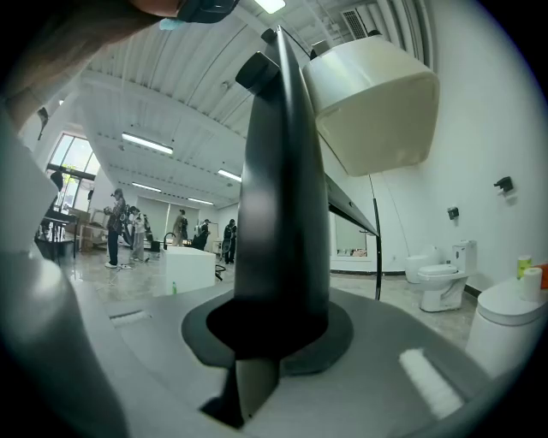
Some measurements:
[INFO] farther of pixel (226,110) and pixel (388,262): Pixel (388,262).
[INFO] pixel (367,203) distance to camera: 9 ft.
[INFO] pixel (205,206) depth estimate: 19 ft.
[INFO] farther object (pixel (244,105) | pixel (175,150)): Pixel (175,150).
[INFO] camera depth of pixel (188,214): 18 ft.
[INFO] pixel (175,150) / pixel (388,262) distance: 18 ft.
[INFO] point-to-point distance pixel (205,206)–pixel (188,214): 3 ft.
